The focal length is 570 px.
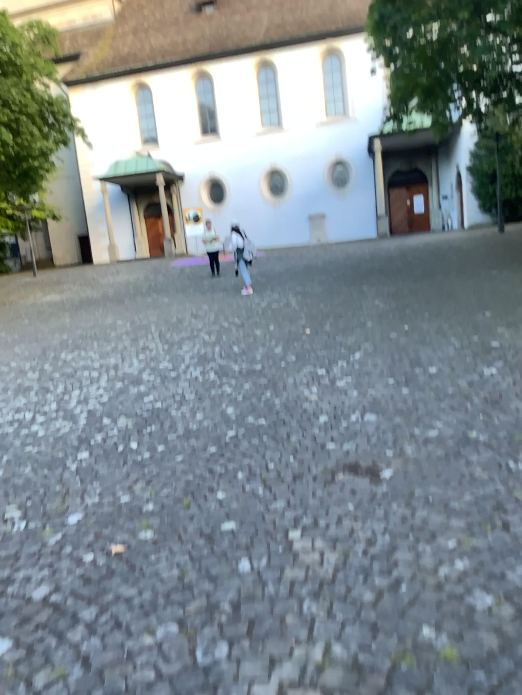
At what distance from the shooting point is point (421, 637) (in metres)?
1.92

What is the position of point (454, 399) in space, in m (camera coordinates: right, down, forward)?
(1.53, 0.47, 4.51)

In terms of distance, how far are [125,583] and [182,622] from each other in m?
0.42

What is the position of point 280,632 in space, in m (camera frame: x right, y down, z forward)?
(0.07, 1.04, 2.04)

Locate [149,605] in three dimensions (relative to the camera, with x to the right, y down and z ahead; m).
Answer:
(-0.44, 1.06, 2.29)

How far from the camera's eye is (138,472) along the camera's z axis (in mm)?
3834

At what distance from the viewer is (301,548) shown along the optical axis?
262cm

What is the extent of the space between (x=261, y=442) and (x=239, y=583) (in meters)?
1.78

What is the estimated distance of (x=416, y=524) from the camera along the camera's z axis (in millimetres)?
2730

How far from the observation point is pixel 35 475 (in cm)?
405

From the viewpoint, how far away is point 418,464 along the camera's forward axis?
345 cm

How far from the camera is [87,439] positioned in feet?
15.4

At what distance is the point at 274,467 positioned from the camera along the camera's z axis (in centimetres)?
366

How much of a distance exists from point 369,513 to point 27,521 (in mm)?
1921

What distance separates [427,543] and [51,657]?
1.58 metres

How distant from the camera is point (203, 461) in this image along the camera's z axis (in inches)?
153
